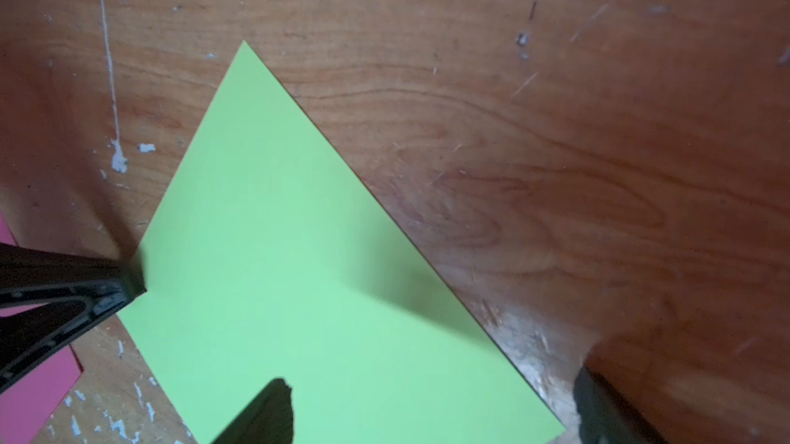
To aim at the pink paper located at (x=26, y=404), where should the TCP go, across and up or down? Roughly is fine.
Answer: Left by 260 mm, down by 136 mm
In gripper-forward terms, how far away is the pink paper located at (x=26, y=404) from the tips? Roughly is fine.
Answer: About 91 mm
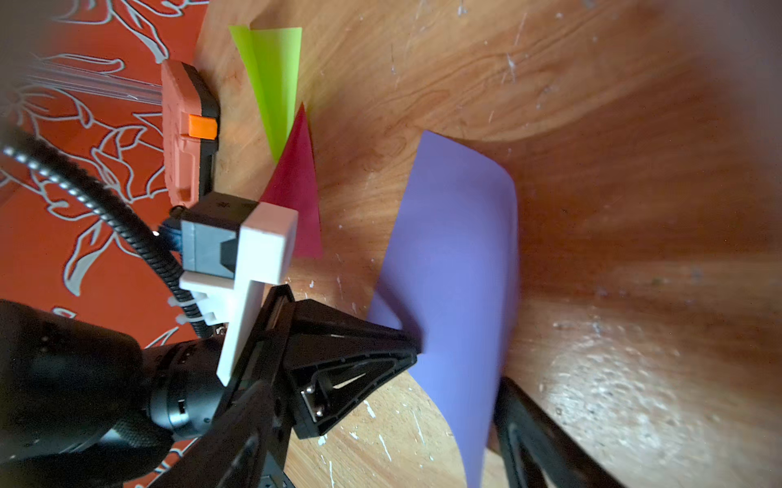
In gripper-forward terms, how far away is the paper located at (x=446, y=292) from the tips? Roughly is fine.
Answer: About 72 mm
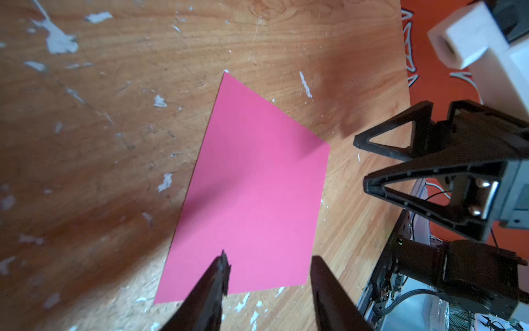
In gripper-forward terms, how far away is the pink paper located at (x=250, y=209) from the tips? Roughly is fine.
Answer: About 54 mm
